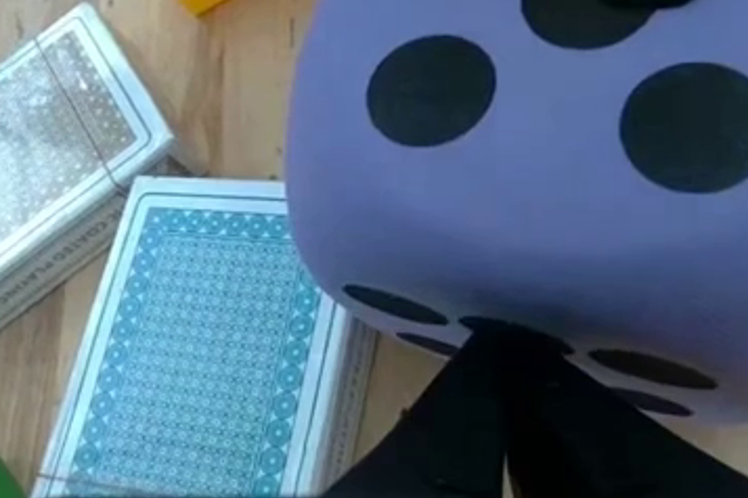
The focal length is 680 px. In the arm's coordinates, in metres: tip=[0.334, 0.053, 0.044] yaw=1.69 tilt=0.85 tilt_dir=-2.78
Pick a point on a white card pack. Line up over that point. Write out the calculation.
White card pack: at (7, 176)
Where the gripper would land: (497, 358)
Gap right in the image ≈ -0.134 m
Gap up in the image ≈ 0.065 m
Image right, in the arm's axes = (cos(yaw), sin(yaw)) = (cos(1.69), sin(1.69)) = (-0.119, 0.993)
Image up, in the arm's axes = (-sin(yaw), cos(yaw)) = (-0.993, -0.119)
Move = gap right × image right + gap up × image up = -0.134 × (-0.119, 0.993) + 0.065 × (-0.993, -0.119) = (-0.049, -0.141) m
New position = tip + move = (0.334, 0.053) + (-0.049, -0.141) = (0.285, -0.088) m
Distance to move = √((-0.049)² + (-0.141)²) = 0.149 m
Lined up before moving (within 0.02 m)? 0.149 ≥ 0.02, so no
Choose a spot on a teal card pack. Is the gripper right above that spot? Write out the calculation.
Teal card pack: at (206, 365)
Where the gripper would land: (497, 358)
Gap right in the image ≈ -0.067 m
Gap up in the image ≈ 0.010 m
Image right, in the arm's axes = (cos(yaw), sin(yaw)) = (cos(1.69), sin(1.69)) = (-0.119, 0.993)
Image up, in the arm's axes = (-sin(yaw), cos(yaw)) = (-0.993, -0.119)
Move = gap right × image right + gap up × image up = -0.067 × (-0.119, 0.993) + 0.010 × (-0.993, -0.119) = (-0.002, -0.068) m
New position = tip + move = (0.334, 0.053) + (-0.002, -0.068) = (0.332, -0.015) m
Distance to move = √((-0.002)² + (-0.068)²) = 0.068 m
Lined up (within 0.02 m)? 0.068 ≥ 0.02, so no
